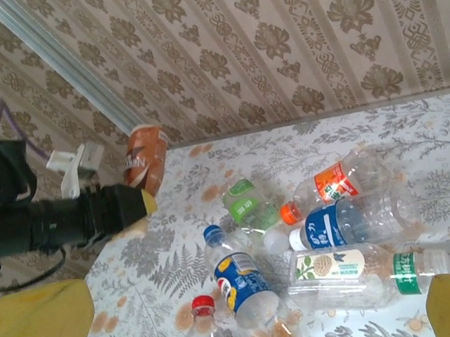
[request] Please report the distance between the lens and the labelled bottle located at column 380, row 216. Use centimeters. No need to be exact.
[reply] 35 centimeters
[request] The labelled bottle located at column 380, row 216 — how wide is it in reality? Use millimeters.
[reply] 51 millimeters
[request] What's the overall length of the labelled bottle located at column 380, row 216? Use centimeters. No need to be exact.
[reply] 13 centimeters
